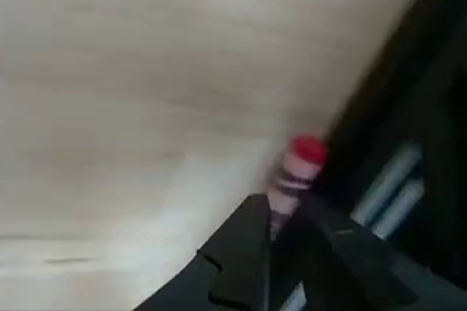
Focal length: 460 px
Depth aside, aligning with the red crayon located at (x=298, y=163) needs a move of 0.2 cm to the right and 1.0 cm up.
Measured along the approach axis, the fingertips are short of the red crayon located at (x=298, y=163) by 1.0 cm.
